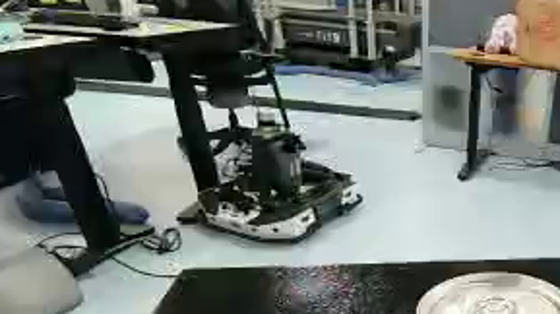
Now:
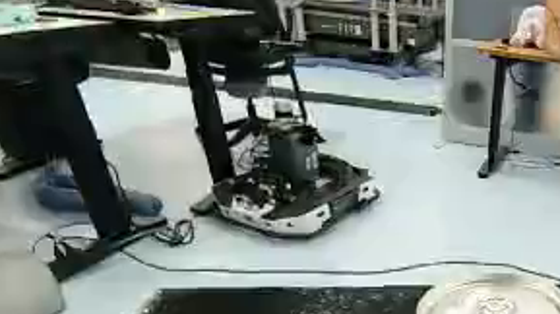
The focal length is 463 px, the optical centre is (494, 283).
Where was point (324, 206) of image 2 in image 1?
[308, 211]
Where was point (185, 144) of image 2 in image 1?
[167, 154]
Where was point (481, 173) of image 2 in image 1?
[461, 175]
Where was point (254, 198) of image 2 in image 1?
[240, 205]
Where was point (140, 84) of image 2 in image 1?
[124, 96]
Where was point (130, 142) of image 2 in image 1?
[114, 154]
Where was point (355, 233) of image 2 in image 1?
[339, 237]
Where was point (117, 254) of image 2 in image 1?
[107, 262]
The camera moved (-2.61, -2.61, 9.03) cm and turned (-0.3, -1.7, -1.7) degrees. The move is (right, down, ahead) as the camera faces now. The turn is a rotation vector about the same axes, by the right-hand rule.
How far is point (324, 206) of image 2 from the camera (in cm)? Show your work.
Match in image 1: (308, 211)
Lens distortion: small
With the camera's turn undone = (308, 211) rotated by (0.3, 1.7, 1.7) degrees = (326, 204)
Shift in x = 326 - 324 = 2 px, too small to triangulate
Estimated depth ≈ 197.5 cm
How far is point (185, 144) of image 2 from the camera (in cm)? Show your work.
Match in image 1: (167, 154)
Lens distortion: small
With the camera's turn undone = (167, 154) rotated by (0.3, 1.7, 1.7) degrees = (191, 145)
Shift in x = 191 - 185 = 6 px, too small to triangulate
Estimated depth ≈ 276.4 cm
